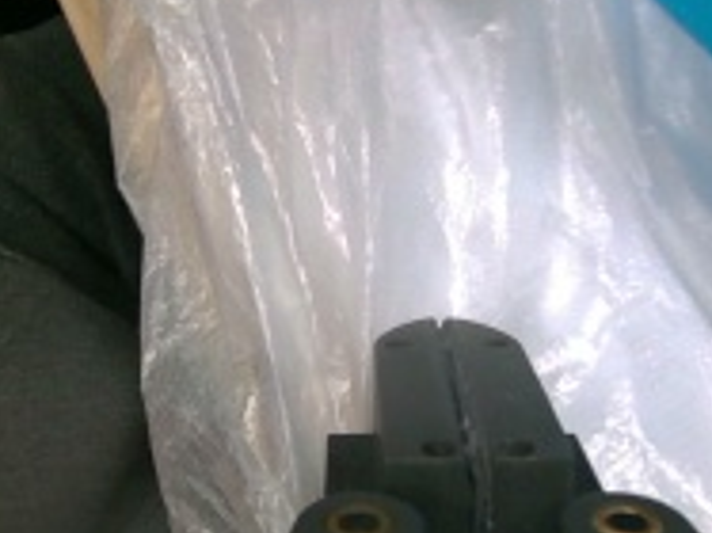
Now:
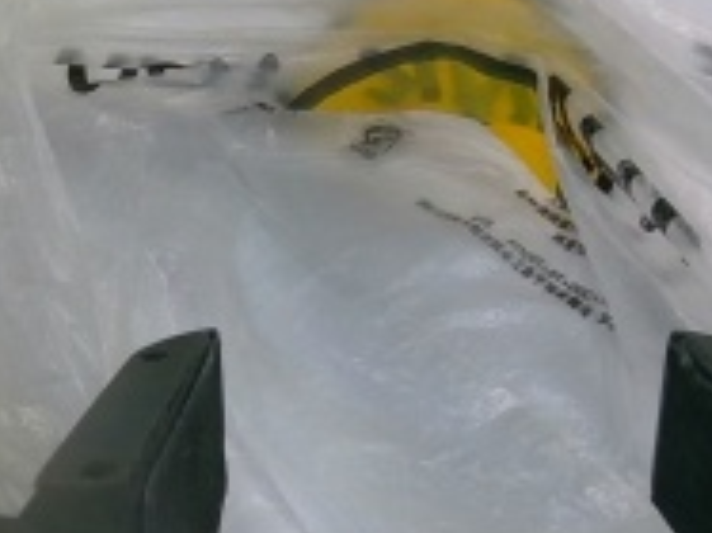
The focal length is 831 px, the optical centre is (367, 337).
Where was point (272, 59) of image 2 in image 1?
out of view
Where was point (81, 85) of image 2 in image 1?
out of view
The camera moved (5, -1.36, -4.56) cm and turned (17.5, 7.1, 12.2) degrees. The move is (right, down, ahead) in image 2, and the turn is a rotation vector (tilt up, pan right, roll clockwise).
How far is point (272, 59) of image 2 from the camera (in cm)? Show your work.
In image 1: out of view, so can't triangulate
Depth ≈ 24.0 cm
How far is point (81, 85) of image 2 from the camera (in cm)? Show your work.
In image 1: out of view, so can't triangulate
Depth ≈ 25.1 cm
